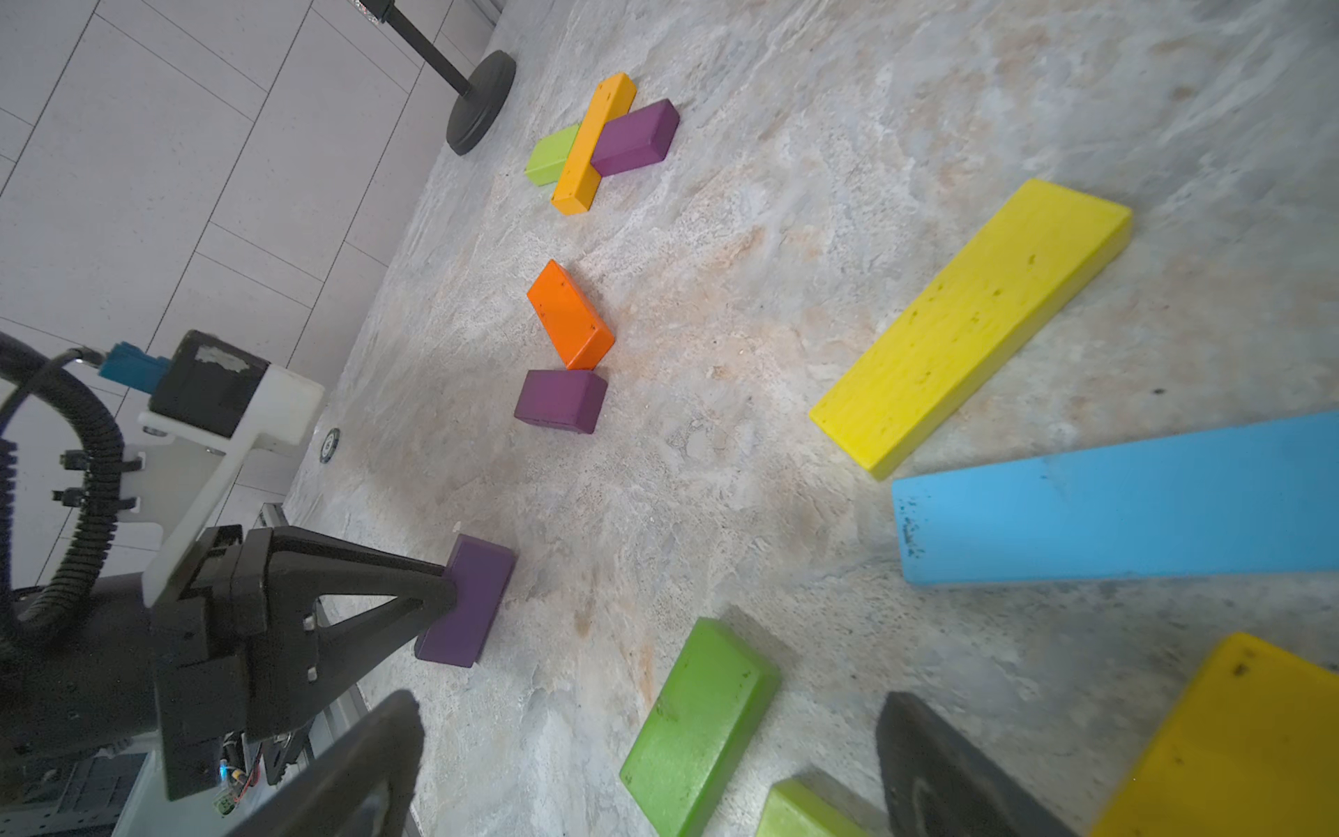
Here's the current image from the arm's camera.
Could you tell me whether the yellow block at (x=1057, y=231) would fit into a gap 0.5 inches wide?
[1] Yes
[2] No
2
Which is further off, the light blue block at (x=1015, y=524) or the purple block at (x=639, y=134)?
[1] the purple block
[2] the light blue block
1
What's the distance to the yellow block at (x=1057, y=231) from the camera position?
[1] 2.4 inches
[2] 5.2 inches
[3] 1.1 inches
2
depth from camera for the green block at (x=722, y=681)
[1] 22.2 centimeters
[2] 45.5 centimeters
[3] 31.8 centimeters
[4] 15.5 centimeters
4
